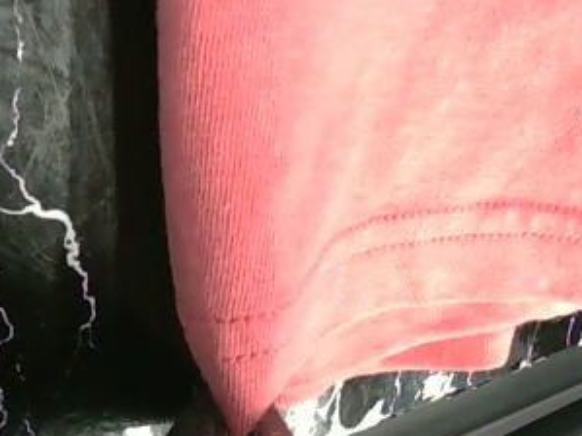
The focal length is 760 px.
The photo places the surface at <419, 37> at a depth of 0.139 metres.
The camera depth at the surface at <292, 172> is 0.126 metres.
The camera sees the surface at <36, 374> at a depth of 0.118 metres.
